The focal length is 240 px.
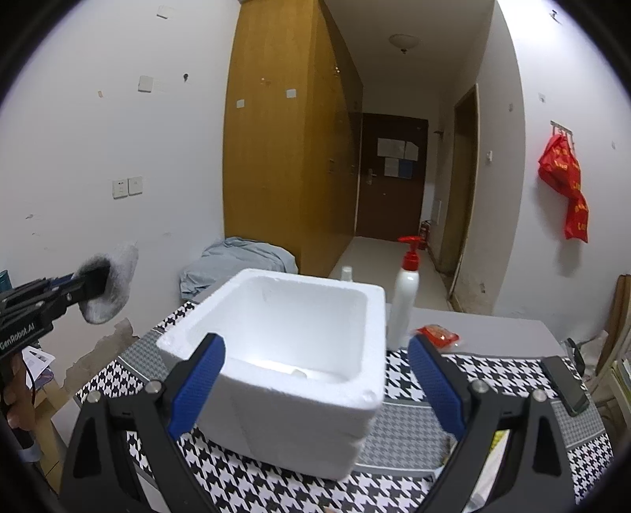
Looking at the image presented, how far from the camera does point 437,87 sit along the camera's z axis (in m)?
2.520

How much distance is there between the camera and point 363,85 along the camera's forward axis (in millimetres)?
2964

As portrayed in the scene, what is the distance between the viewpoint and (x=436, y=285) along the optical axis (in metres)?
2.395

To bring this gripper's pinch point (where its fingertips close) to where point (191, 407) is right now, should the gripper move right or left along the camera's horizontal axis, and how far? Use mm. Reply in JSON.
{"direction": "left", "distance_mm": 47}

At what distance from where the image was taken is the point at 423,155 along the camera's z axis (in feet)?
10.413

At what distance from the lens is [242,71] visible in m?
1.166

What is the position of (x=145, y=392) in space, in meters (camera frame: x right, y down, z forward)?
(-0.059, 0.043, 0.060)

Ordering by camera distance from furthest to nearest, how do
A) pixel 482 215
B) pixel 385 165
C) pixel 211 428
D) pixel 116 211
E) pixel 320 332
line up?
pixel 385 165
pixel 482 215
pixel 116 211
pixel 320 332
pixel 211 428

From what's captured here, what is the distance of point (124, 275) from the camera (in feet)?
0.438

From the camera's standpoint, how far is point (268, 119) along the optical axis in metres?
1.266

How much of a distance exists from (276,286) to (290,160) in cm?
123.7

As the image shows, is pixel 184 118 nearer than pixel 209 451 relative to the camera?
No

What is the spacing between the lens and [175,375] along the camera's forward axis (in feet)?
0.244

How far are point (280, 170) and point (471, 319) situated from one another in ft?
4.208

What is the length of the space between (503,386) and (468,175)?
8.520 feet

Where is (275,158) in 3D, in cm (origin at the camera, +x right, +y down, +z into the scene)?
(-24.7, -67.1, 135.1)

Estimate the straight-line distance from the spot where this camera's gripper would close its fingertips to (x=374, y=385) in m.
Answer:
0.056

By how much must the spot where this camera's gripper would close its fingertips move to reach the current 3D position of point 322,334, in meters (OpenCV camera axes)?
(0.007, 0.046, 0.169)

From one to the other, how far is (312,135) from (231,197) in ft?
2.245

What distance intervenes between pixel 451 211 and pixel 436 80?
1959 mm

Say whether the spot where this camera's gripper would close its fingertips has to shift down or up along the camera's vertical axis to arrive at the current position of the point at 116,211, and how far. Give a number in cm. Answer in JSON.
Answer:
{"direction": "up", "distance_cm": 29.4}

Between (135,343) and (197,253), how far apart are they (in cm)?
114.9

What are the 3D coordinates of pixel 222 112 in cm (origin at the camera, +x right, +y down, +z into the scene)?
(-63.0, -105.2, 129.4)

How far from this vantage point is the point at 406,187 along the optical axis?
11.338ft

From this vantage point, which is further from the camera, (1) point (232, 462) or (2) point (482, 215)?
(2) point (482, 215)

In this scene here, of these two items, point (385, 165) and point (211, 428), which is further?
point (385, 165)

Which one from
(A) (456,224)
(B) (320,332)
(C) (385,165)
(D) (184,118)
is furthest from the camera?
(C) (385,165)
